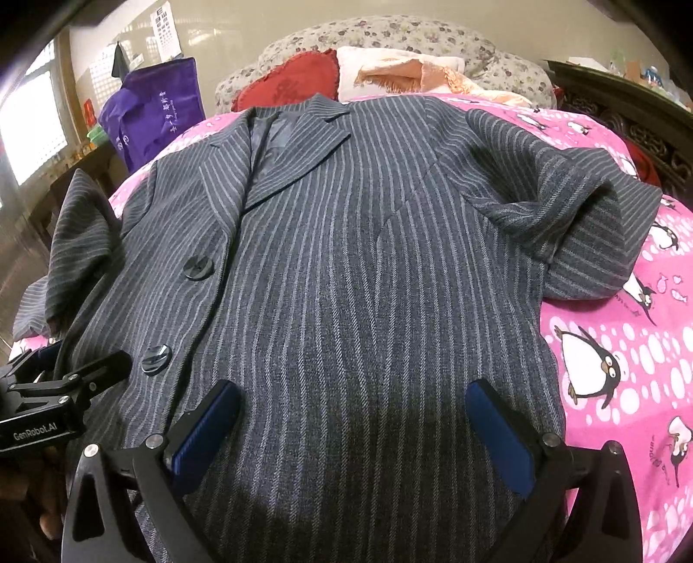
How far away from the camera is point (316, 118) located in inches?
9.59

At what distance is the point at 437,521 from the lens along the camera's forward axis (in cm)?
6.7

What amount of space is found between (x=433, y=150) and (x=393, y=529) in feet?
0.81

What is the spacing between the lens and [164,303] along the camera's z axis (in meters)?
0.14

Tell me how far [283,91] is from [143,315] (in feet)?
2.82

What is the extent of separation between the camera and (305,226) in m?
0.17

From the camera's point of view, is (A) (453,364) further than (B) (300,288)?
No

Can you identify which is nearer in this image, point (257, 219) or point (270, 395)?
point (270, 395)

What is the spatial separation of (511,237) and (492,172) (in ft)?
0.23

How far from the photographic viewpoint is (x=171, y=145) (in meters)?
0.34

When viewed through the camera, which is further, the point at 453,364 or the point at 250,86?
the point at 250,86

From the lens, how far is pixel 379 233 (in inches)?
5.94

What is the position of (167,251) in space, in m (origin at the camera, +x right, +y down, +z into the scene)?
(-0.144, -0.043, 0.174)

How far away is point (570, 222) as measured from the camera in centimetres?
9.3

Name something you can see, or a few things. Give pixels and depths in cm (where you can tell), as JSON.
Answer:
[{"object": "pink penguin-print bedsheet", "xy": [614, 346]}, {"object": "peach fringed cloth", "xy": [407, 73]}, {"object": "floral-print pillow", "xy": [390, 34]}, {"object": "purple fabric bag", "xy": [151, 113]}, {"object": "red heart-shaped cushion", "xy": [294, 82], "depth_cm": 62.0}]

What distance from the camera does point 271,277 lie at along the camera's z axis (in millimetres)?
143

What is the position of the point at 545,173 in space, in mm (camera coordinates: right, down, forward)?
(97, -65, 93)

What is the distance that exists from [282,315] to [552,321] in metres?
0.15
